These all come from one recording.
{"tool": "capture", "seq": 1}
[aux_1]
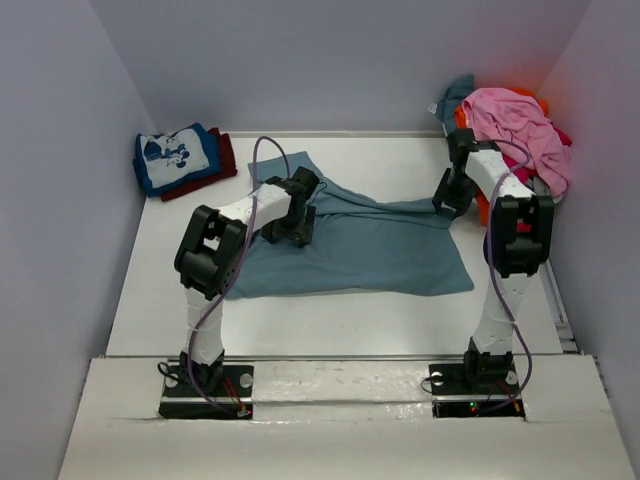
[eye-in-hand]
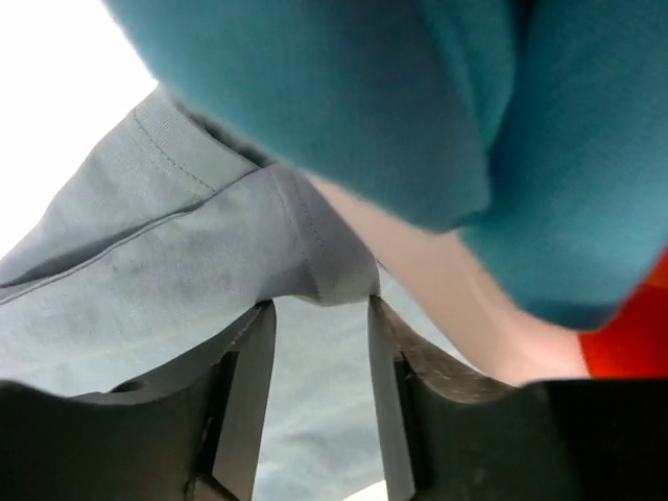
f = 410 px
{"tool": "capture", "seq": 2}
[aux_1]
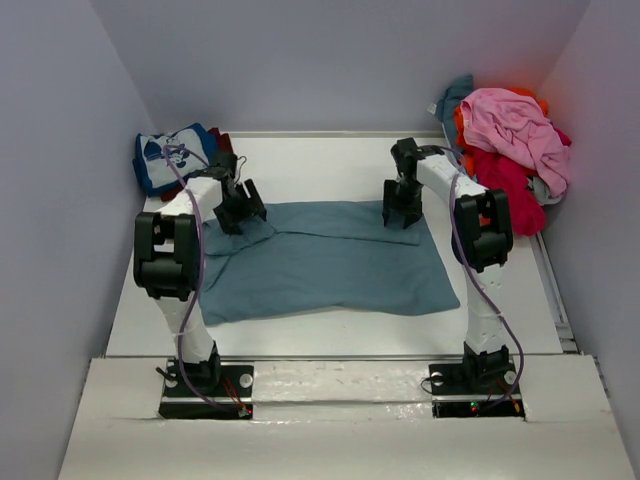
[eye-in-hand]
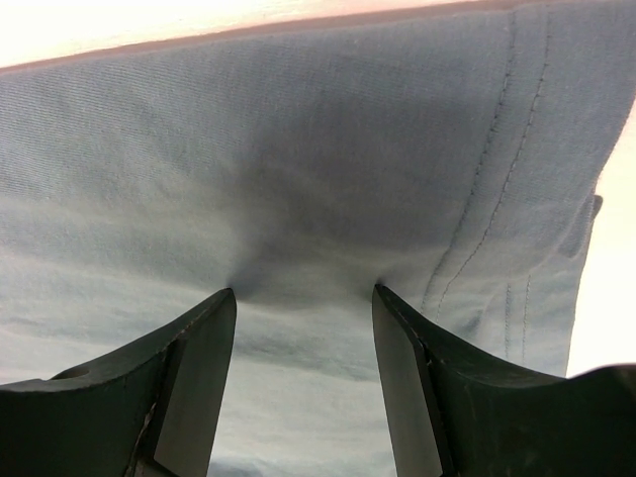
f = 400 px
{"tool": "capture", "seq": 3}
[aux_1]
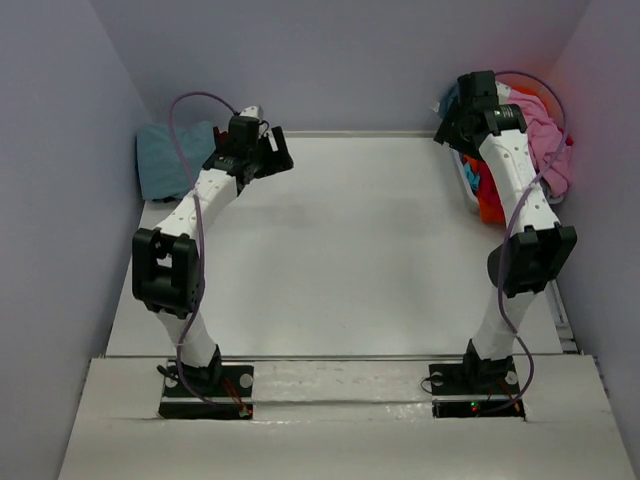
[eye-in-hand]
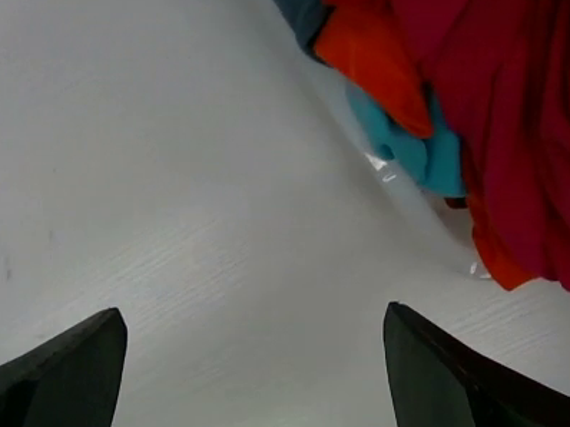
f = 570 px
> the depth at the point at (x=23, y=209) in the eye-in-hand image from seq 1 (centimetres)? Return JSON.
{"answer_cm": 17.1}
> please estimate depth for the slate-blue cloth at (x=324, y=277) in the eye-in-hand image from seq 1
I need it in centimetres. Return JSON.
{"answer_cm": 16.9}
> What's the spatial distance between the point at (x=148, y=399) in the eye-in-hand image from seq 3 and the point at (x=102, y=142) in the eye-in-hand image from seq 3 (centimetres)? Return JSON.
{"answer_cm": 18.6}
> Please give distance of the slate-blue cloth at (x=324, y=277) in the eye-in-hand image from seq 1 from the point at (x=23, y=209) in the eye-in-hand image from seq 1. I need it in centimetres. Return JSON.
{"answer_cm": 12.9}
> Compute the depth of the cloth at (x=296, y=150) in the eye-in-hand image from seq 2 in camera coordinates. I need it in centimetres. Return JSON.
{"answer_cm": 10.8}
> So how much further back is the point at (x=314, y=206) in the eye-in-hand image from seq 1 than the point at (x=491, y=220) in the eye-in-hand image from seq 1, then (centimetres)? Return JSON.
{"answer_cm": 10.2}
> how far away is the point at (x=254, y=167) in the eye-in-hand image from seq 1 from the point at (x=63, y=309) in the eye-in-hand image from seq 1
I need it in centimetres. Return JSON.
{"answer_cm": 10.2}
